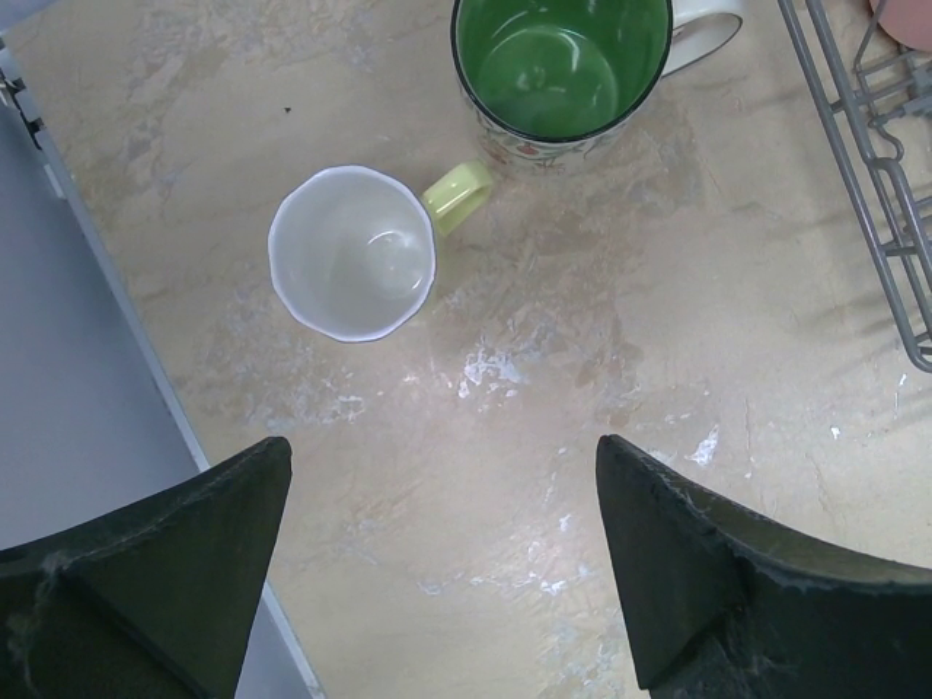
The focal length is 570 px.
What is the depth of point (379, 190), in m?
0.277
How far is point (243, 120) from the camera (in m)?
0.377
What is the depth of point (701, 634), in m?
0.083
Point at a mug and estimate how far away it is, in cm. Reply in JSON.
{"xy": [351, 236], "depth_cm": 37.8}
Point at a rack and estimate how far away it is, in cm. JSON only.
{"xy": [884, 91], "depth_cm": 34.8}
